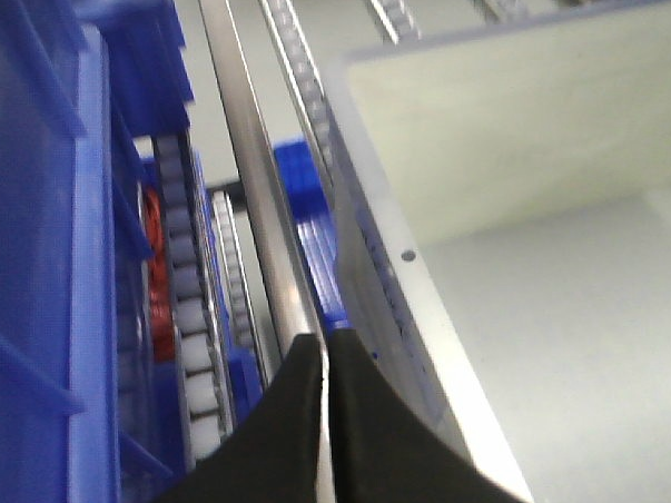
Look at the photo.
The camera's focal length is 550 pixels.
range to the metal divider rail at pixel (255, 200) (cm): 50.6
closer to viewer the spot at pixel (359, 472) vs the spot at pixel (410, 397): spot at pixel (359, 472)
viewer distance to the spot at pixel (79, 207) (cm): 28.3
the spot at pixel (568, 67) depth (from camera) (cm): 35.5
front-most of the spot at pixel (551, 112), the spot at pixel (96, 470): spot at pixel (96, 470)
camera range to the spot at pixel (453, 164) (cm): 40.4
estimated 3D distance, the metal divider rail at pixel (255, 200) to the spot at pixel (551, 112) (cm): 26.1
